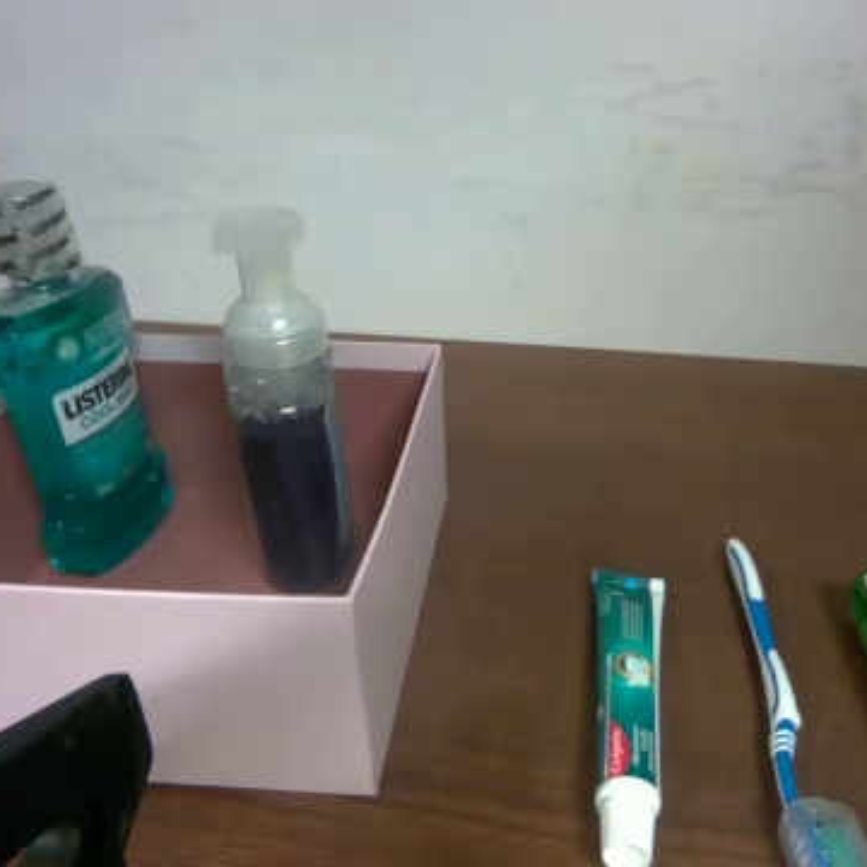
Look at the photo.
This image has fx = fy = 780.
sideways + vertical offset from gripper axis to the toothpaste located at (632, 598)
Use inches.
It's 1.9 in right and 5.6 in down in the gripper's frame.
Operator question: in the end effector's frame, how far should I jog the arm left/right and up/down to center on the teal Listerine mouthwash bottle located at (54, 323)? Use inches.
It's 7.6 in left and 0.9 in down.
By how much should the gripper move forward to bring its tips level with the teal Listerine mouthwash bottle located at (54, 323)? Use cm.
Estimated 23.6 cm.
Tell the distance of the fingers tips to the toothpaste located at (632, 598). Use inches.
Around 10.3 in, I'd say.
